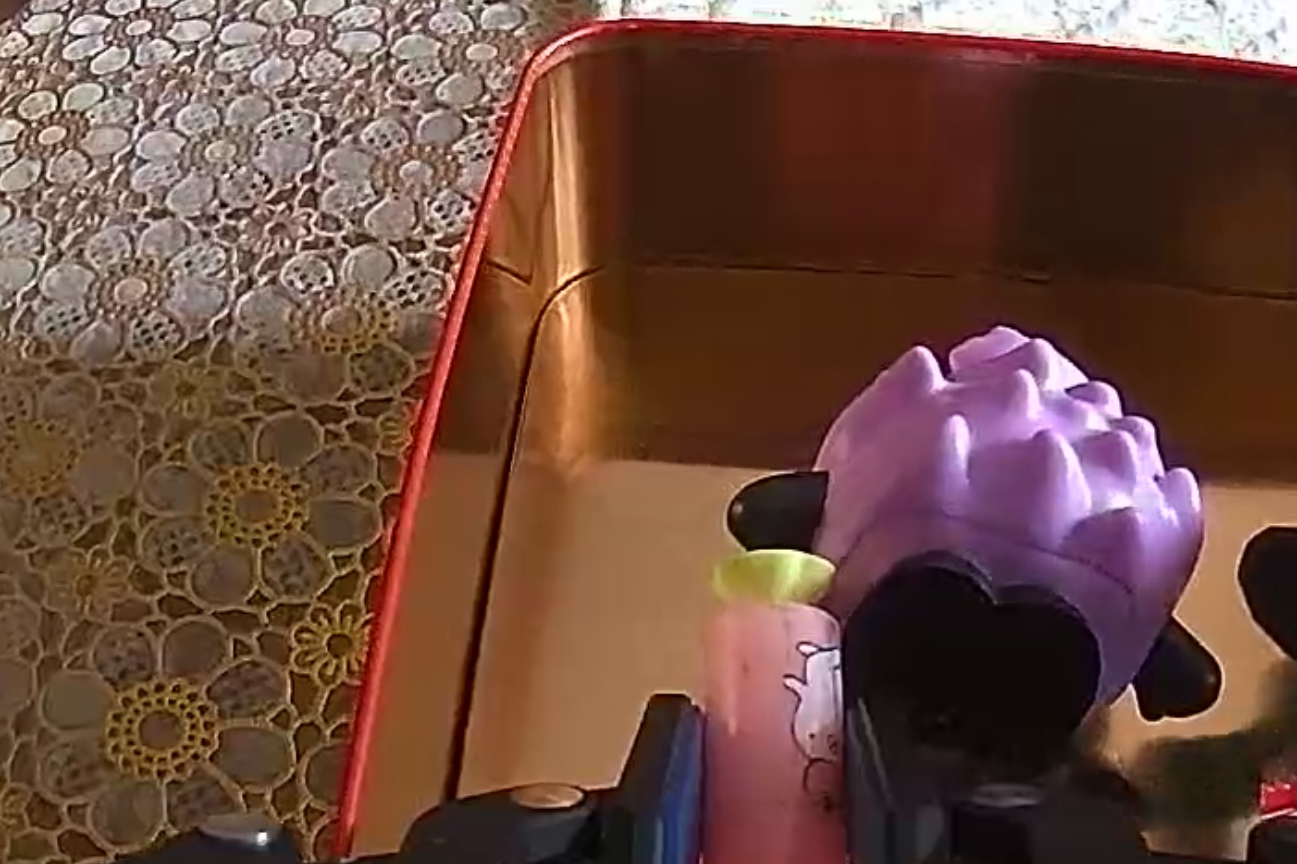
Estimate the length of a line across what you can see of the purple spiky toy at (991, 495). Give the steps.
Real span ~ 5.0 cm
Endpoints: (825, 438), (1194, 565)
Span in the image = sqrt((1194 - 825)**2 + (565 - 438)**2) = 390 px
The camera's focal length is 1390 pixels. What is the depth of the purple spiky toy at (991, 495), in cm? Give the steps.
Depth = focal length * real span / span in the image = 1390 * 5.0 / 390 = 17.8 cm
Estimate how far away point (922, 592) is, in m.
0.16
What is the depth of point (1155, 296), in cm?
25.0
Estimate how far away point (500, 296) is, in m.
0.19
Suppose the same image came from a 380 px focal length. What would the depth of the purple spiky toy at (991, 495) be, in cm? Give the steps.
Depth = focal length * real span / span in the image = 380 * 5.0 / 390 = 4.9 cm
